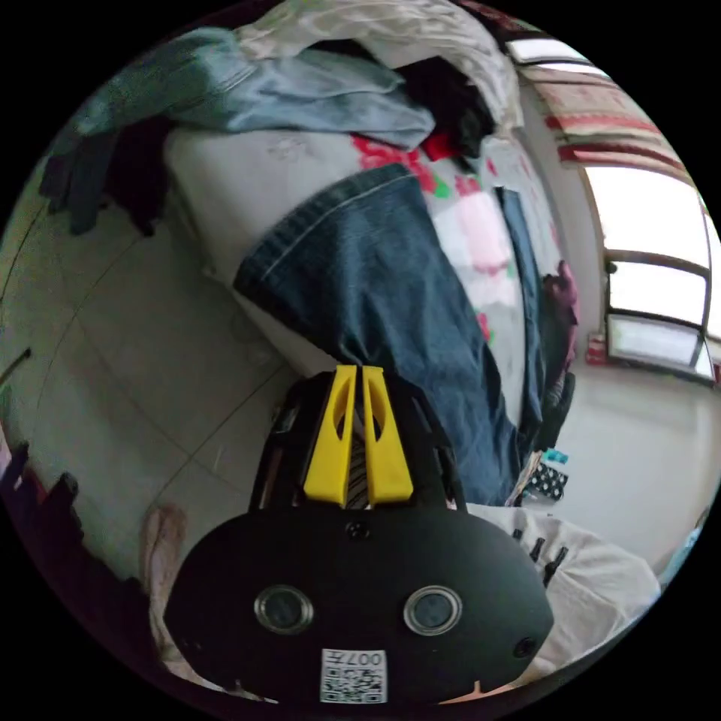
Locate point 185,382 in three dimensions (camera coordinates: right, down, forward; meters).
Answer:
(-0.713, 0.063, 0.667)

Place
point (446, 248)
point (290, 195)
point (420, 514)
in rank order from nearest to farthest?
point (420, 514) < point (290, 195) < point (446, 248)

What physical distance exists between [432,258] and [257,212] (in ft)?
0.574

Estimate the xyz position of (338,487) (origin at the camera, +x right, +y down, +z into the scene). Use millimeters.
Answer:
(-8, 39, 62)

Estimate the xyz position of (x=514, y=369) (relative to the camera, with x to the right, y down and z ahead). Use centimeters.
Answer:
(35.1, 0.7, 41.6)

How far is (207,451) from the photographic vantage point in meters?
0.744

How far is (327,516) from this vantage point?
0.049 meters

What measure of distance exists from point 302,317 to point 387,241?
106 millimetres

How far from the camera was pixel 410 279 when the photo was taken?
19.1 cm

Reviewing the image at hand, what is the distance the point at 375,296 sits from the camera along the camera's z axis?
0.173 meters

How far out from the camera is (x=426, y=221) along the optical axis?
0.196 meters

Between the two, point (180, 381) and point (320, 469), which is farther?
point (180, 381)

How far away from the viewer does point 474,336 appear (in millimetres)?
276

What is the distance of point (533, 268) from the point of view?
0.482m

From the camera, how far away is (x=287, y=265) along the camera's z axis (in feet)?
0.446

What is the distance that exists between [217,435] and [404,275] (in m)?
0.968

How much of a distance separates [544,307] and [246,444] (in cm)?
130.7

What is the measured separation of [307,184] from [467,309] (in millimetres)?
237

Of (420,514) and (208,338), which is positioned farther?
(208,338)

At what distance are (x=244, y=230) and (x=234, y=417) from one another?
877mm

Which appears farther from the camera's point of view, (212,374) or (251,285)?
(212,374)

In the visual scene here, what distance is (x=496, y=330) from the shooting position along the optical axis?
1.072 feet

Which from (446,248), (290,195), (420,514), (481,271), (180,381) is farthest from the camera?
(180,381)
